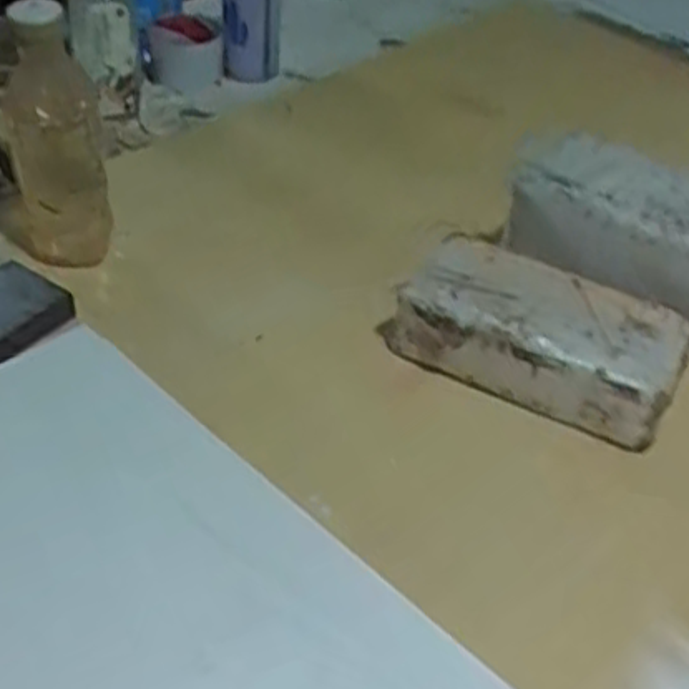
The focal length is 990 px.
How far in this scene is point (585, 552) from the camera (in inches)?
24.95

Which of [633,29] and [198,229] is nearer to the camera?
[198,229]

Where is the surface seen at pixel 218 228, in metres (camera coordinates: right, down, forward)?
(-0.107, -0.099, 0.849)

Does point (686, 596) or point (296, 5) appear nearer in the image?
point (686, 596)

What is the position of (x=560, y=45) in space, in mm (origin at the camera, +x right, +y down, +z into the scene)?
(238, -329, 1124)

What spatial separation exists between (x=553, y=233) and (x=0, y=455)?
1.522 feet

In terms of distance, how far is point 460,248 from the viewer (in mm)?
772

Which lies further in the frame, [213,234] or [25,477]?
[213,234]

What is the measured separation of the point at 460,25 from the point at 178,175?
0.414m

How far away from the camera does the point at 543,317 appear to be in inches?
28.37

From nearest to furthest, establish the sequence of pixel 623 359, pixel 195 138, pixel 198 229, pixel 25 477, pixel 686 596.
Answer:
1. pixel 25 477
2. pixel 686 596
3. pixel 623 359
4. pixel 198 229
5. pixel 195 138

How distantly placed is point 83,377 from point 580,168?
0.447 metres

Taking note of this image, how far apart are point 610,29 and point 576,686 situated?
0.891 meters

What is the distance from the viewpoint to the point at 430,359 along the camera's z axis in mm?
744

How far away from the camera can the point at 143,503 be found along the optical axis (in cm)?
54.2

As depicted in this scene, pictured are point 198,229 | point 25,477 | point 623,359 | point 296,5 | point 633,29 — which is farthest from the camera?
point 633,29

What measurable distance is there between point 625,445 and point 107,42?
565 millimetres

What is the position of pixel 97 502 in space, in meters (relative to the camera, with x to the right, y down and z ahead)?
(-0.141, 0.090, 0.561)

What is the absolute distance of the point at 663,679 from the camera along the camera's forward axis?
39.4cm

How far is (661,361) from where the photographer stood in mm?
702

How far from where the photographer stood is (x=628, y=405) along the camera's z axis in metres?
0.691

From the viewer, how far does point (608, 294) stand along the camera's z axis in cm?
74.7

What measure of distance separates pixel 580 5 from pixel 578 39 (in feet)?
0.322
